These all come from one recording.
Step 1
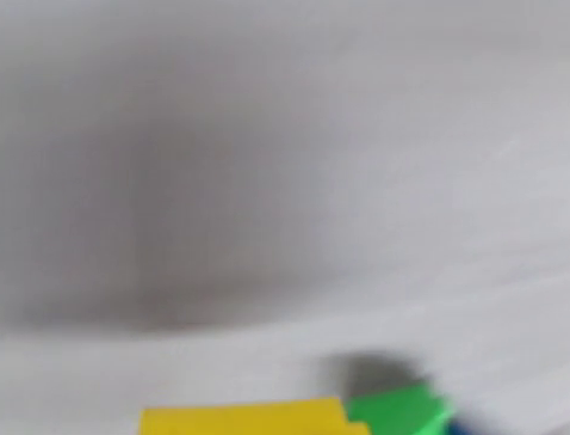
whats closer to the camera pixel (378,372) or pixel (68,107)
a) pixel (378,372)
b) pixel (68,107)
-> b
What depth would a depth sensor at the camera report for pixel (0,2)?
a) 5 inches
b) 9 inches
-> a
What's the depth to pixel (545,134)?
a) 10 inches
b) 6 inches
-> b
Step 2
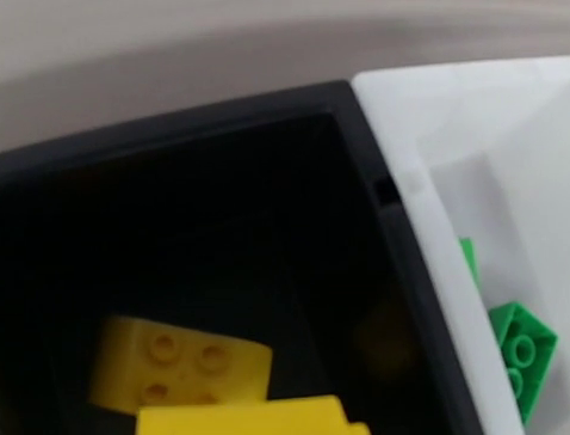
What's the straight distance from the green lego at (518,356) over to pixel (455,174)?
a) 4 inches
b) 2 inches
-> a
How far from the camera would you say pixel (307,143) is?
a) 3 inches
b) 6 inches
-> b
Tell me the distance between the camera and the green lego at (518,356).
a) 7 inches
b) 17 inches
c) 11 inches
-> a
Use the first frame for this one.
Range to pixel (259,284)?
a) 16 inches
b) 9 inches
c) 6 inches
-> c
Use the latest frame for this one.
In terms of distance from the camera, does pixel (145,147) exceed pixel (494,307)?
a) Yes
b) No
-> b
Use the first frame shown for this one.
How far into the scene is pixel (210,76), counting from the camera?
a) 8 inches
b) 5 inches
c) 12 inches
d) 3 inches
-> b
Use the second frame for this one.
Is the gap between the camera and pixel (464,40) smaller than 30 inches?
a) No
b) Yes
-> b
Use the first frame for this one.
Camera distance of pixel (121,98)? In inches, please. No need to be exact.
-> 5 inches
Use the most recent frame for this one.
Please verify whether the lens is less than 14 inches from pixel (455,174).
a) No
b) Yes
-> b
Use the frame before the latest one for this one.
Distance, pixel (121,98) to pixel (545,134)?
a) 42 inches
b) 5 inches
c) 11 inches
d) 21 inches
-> b
